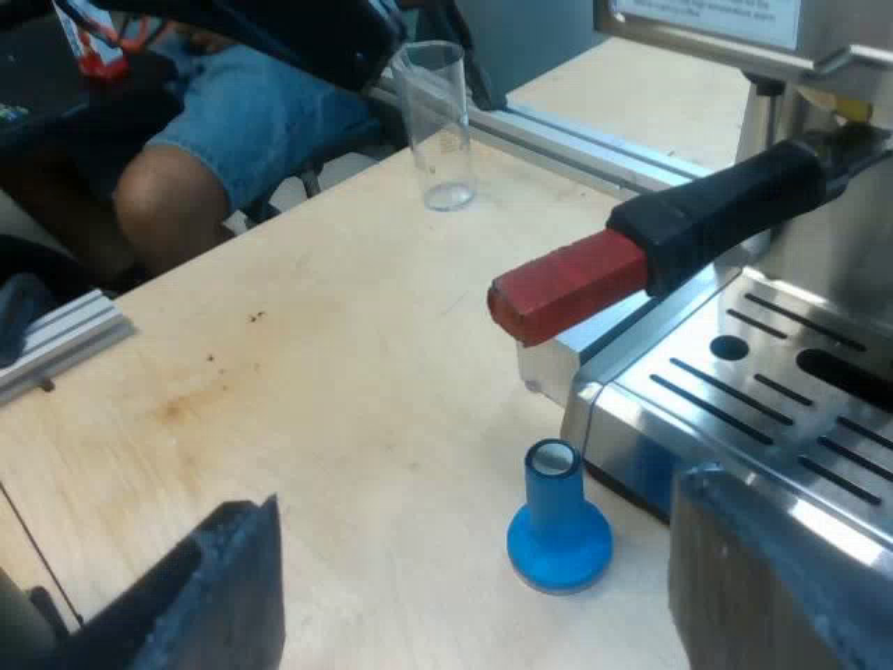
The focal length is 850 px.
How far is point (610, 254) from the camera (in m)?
0.268
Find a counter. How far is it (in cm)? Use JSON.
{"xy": [321, 377], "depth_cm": 53.5}
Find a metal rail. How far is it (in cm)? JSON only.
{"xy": [600, 157], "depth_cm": 63.7}
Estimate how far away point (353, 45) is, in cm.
22.4
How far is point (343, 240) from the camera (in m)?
0.649
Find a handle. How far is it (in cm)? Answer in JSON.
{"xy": [727, 203], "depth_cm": 27.6}
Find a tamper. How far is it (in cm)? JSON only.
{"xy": [557, 539], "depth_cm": 39.2}
